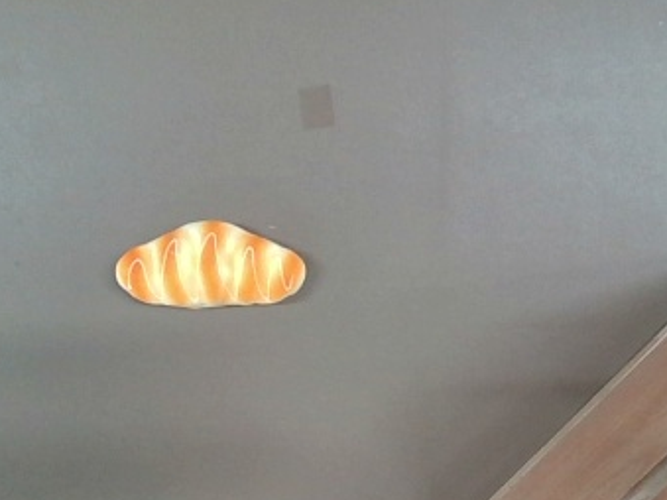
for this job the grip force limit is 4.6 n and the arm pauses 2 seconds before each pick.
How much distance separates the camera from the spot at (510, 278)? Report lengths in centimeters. Roughly 56.5 cm
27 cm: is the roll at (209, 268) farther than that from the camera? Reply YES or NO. YES
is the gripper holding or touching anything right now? no gripper fingers are in view and nothing looks to be held.
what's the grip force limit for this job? the grip force limit is 4.6 n.
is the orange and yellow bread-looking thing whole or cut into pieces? it's whole
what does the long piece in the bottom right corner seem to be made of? it seems to be made of wood.
